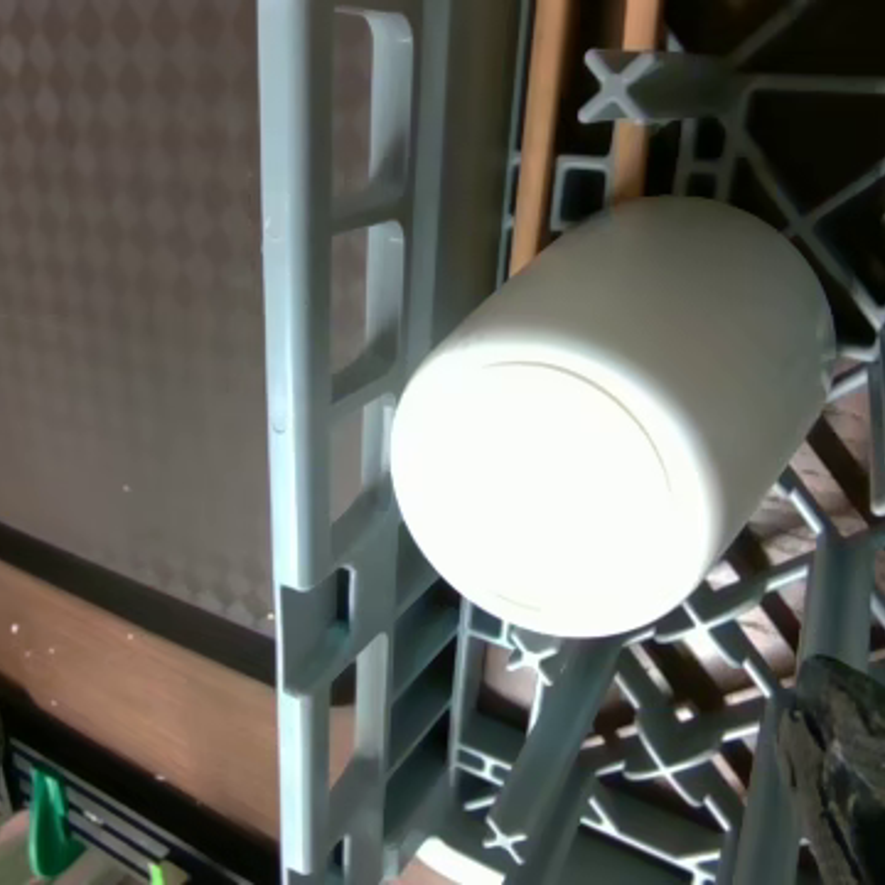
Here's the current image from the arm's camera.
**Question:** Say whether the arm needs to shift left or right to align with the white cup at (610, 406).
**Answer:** Should be right.

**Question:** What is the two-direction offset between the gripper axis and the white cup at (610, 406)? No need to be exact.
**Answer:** Shift 3 cm to the right and 3 cm up.

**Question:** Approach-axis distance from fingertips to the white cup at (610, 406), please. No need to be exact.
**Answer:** 4 cm in the pointing direction.

